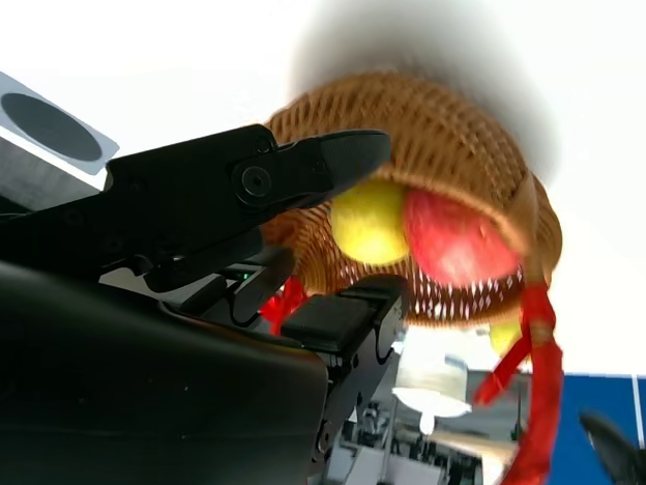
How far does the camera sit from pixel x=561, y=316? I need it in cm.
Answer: 52.5
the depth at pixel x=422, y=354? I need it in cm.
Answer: 55.4
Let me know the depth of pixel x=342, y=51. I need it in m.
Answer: 0.237
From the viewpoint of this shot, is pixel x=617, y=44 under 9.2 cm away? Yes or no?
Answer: no
